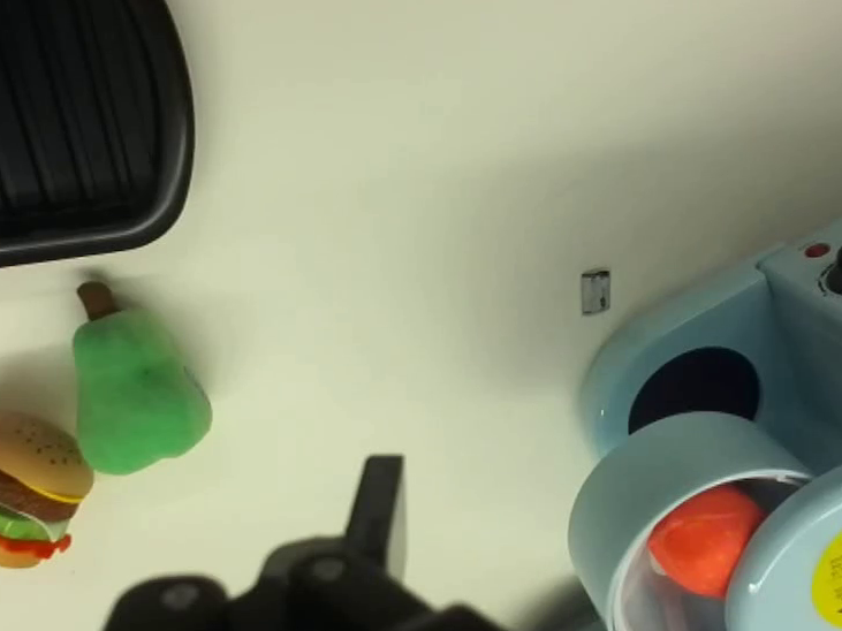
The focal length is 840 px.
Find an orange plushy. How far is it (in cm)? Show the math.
Pixel: (706, 541)
Opposite edges: (665, 516), (742, 553)
Span in the image = sqrt((742 - 665)**2 + (553 - 516)**2) = 85 px
Real span ~ 3.5 cm
Distance = focal length * real span / span in the image = 840 * 3.5 / 85 = 34.6 cm
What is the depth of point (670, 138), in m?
0.472
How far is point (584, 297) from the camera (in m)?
0.502
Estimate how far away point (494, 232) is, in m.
0.470
